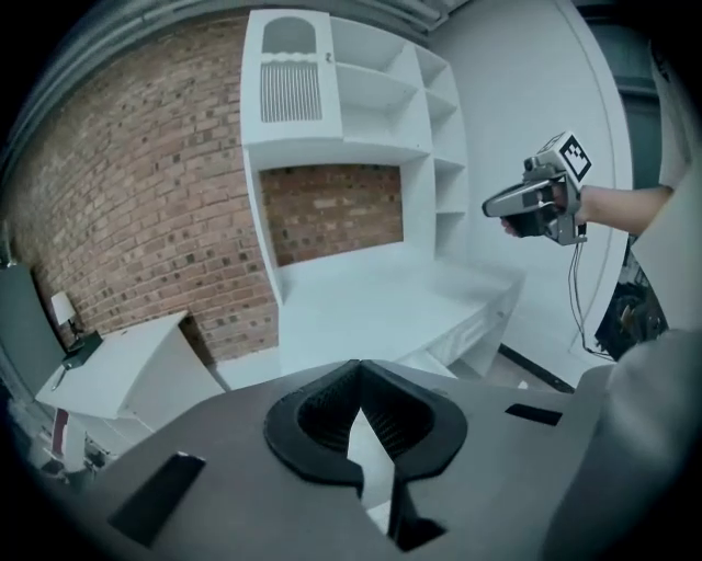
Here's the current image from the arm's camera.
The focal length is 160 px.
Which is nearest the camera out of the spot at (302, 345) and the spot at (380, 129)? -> spot at (302, 345)
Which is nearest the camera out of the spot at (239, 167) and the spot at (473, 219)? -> spot at (239, 167)
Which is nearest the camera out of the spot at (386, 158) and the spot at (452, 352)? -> spot at (452, 352)
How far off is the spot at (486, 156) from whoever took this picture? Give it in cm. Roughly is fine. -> 78
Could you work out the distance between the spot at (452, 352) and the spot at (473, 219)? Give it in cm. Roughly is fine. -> 109
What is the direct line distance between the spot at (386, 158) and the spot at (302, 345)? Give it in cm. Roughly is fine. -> 83
